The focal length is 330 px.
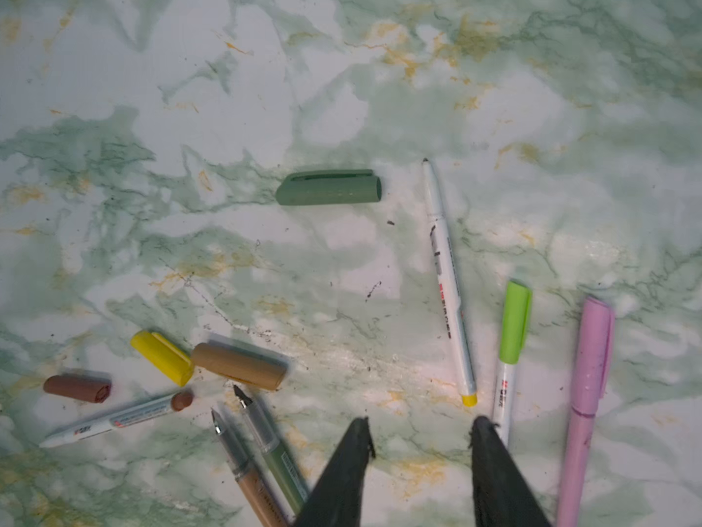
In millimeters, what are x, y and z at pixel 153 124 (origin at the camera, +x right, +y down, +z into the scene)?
(-113, -78, 219)

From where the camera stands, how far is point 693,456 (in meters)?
0.151

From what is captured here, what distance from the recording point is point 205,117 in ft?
0.679

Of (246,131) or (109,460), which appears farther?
(109,460)

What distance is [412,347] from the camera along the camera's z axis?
191mm

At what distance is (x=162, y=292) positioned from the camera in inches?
9.43

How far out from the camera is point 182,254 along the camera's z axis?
0.229 metres

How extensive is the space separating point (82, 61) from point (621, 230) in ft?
1.044

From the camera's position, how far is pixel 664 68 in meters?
0.125

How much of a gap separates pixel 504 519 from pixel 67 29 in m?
0.307

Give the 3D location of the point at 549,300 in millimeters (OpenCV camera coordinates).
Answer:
(107, 19, 162)

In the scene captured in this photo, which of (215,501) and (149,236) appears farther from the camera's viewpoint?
(215,501)

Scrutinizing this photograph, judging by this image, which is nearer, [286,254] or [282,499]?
[286,254]

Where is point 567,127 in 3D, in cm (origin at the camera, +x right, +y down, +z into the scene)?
(10.8, -6.4, 14.4)

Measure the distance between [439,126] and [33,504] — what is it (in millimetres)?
395

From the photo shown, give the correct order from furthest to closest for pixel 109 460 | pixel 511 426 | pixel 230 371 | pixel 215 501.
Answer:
1. pixel 109 460
2. pixel 215 501
3. pixel 230 371
4. pixel 511 426

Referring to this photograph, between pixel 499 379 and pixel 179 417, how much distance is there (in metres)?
0.214

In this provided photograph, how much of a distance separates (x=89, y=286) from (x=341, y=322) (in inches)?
6.81

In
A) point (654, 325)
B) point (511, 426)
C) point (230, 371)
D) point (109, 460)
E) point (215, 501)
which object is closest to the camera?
point (654, 325)

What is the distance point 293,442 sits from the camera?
0.754ft

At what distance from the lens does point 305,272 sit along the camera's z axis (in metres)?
0.204

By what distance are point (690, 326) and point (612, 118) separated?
4.32 inches

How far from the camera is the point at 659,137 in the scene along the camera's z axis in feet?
0.430
